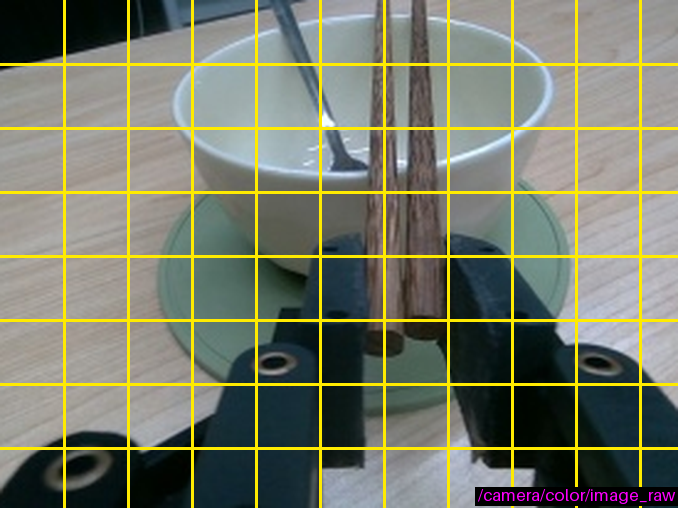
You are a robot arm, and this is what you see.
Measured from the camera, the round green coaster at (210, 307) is 7.6 inches away.
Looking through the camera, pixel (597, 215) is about 8.8 inches away.
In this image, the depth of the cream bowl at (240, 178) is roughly 5.7 inches.
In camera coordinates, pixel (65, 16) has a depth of 62.9 inches.
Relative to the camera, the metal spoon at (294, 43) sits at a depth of 8.3 inches.
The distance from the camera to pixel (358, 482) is 5.8 inches.
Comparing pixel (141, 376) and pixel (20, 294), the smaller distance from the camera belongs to pixel (141, 376).
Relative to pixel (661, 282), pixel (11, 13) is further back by 52.4 inches.
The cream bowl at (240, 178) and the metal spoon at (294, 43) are 3.7 inches apart.
